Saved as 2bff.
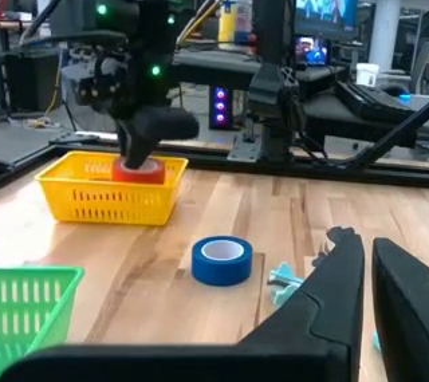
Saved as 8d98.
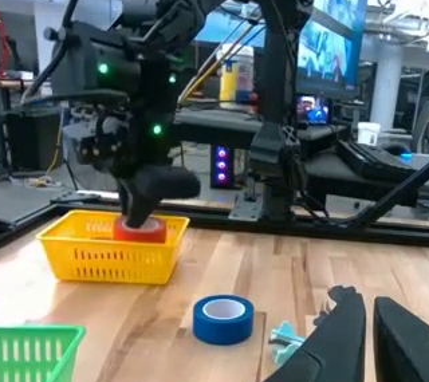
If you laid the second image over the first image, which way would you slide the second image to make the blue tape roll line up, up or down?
up
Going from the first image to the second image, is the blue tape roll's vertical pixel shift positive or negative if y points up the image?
negative
